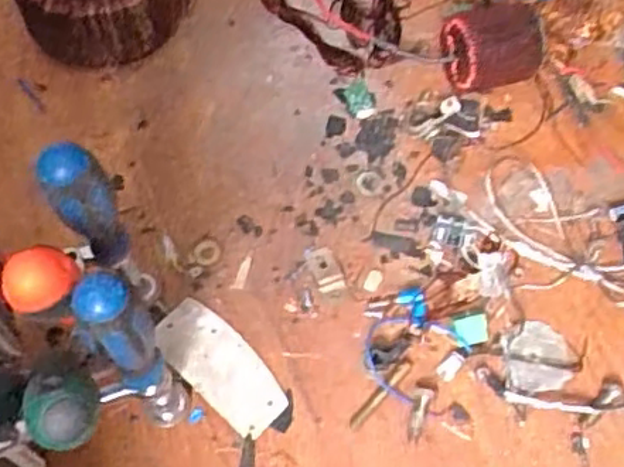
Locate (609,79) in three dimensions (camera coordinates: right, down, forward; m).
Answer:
(0.237, -0.122, 0.660)

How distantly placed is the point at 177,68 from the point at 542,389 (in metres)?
0.37

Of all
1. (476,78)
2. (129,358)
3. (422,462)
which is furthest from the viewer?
(476,78)

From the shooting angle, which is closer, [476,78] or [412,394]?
[412,394]

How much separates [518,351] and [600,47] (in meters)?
0.27

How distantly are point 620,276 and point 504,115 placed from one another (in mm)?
154

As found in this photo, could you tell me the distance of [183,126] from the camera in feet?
2.06

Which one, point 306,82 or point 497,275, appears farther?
point 306,82

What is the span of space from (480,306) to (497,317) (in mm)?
13

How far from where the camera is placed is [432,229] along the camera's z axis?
58.0 cm

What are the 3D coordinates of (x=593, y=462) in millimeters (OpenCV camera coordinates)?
(174, 141, 508)

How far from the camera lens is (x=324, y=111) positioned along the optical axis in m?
0.63

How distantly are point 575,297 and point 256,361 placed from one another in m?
0.22

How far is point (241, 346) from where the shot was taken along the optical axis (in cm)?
54.2

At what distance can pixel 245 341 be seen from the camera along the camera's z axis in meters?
0.54

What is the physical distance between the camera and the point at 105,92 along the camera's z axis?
2.079 feet

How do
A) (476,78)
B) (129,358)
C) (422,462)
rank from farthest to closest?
(476,78)
(422,462)
(129,358)

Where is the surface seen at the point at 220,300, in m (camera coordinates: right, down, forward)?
(-0.062, 0.046, 0.555)

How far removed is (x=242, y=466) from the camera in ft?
1.64

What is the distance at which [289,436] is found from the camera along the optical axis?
1.676ft

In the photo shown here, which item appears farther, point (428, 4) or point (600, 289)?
point (428, 4)

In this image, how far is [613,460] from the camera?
507 millimetres

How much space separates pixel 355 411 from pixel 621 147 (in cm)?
29.2
